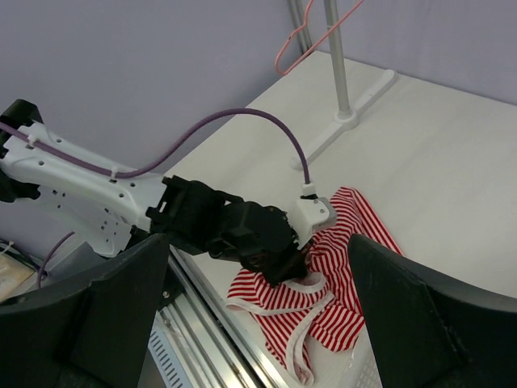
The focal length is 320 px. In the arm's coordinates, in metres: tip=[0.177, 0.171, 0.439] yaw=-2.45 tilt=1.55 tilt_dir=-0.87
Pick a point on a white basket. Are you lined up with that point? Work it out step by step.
White basket: at (361, 373)
Going straight down, the gripper lands at: (347, 368)
Error right in the image ~ 0.015 m
Error up in the image ~ -0.005 m
Image right, in the arm's axes = (cos(yaw), sin(yaw)) = (cos(-2.45), sin(-2.45)) = (-0.770, -0.638)
Image up, in the arm's axes = (-sin(yaw), cos(yaw)) = (0.638, -0.770)
Move = error right * image right + error up * image up = 0.015 * (-0.770, -0.638) + (-0.005) * (0.638, -0.770) = (-0.015, -0.006) m
New position = tip + move = (0.177, 0.171) + (-0.015, -0.006) = (0.162, 0.165) m
Distance to move = sqrt((-0.015)**2 + (-0.006)**2) = 0.016 m
Lined up (within 0.02 m)? 0.016 < 0.02, so yes
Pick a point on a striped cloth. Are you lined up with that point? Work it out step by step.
Striped cloth: at (318, 306)
Going straight down, the gripper lands at: (347, 368)
Error right in the image ~ -0.039 m
Error up in the image ~ 0.109 m
Image right, in the arm's axes = (cos(yaw), sin(yaw)) = (cos(-2.45), sin(-2.45)) = (-0.770, -0.638)
Image up, in the arm's axes = (-sin(yaw), cos(yaw)) = (0.638, -0.770)
Move = error right * image right + error up * image up = -0.039 * (-0.770, -0.638) + 0.109 * (0.638, -0.770) = (0.100, -0.059) m
New position = tip + move = (0.177, 0.171) + (0.100, -0.059) = (0.277, 0.112) m
Distance to move = sqrt(0.100**2 + (-0.059)**2) = 0.116 m
Lined up (within 0.02 m)? 0.116 >= 0.02, so no
